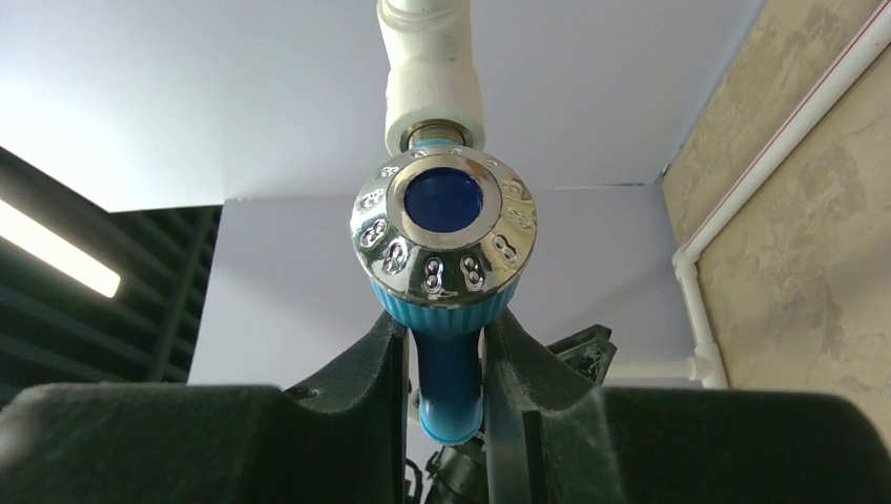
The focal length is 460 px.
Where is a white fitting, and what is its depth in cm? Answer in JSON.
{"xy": [425, 26], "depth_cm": 15.5}
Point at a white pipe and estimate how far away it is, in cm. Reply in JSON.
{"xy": [867, 44], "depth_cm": 38.8}
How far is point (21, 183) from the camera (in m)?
2.215
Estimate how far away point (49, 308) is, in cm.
222.2
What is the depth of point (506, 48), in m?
0.634
